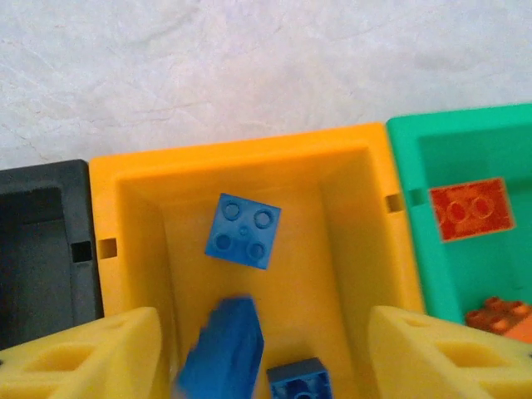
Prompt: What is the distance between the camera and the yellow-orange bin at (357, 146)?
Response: 13.3 cm

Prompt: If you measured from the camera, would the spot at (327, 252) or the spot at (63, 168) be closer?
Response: the spot at (63, 168)

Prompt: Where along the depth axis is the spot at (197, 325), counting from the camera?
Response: 19.0 cm

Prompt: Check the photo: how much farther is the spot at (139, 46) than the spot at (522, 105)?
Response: 6.8 cm

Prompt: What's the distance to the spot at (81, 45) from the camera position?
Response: 20.7 cm

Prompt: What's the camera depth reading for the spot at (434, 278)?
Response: 12.8 cm

